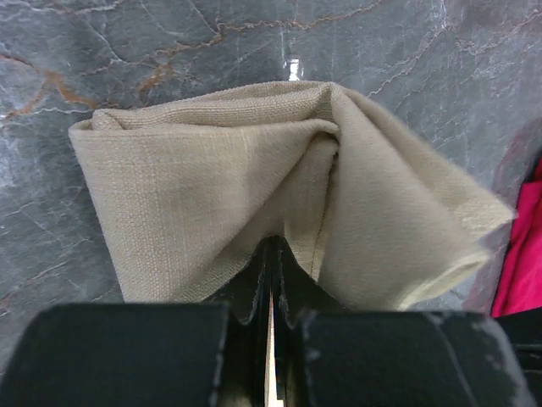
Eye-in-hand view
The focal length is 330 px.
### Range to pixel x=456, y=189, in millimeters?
I'd say 102 mm.

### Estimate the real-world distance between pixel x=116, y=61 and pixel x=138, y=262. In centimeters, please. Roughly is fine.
Close to 6 cm.

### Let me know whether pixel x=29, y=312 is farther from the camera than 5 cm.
Yes

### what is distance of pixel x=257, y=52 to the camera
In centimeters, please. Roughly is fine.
Looks like 12 cm.

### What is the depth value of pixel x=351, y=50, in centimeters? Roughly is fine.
About 14 cm.

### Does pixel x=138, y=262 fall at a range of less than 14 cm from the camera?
Yes

